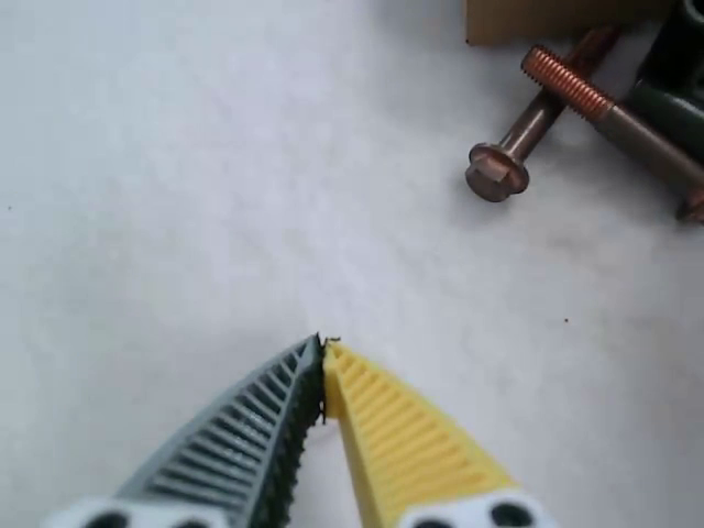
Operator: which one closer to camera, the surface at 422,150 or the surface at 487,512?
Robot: the surface at 487,512
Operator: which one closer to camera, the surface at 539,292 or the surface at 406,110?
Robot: the surface at 539,292
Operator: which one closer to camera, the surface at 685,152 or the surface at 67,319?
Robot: the surface at 685,152
